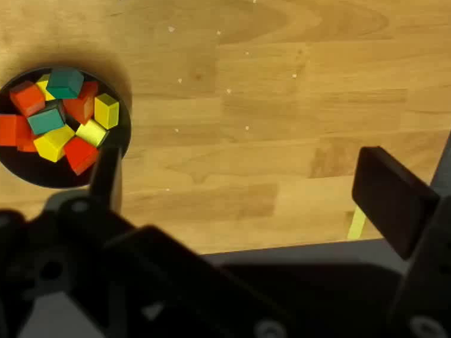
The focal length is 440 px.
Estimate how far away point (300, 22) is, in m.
0.572
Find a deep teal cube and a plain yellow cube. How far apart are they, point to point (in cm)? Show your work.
Deep teal cube: at (66, 78), depth ~ 53.2 cm
Plain yellow cube: at (106, 104), depth ~ 54.2 cm
Offset across the image ~ 5.6 cm
Depth offset = 54.2 - 53.2 = 1.0 cm
Distance = sqrt(offset across the image**2 + depth offset**2) = sqrt(5.6**2 + 1.0**2) = 5.7 cm
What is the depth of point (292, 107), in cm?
63.3
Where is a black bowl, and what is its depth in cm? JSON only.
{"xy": [47, 173], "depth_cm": 58.2}
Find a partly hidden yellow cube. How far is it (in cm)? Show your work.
Position in the image: (50, 144)
Opposite edges: (39, 154), (74, 133)
Span in pixels = sqrt((74 - 39)**2 + (154 - 133)**2) = 41 px
Real span ~ 5.4 cm
Distance from the camera = focal length * real span / span in pixels = 440 * 5.4 / 41 = 58.0 cm
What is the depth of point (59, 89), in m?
0.523
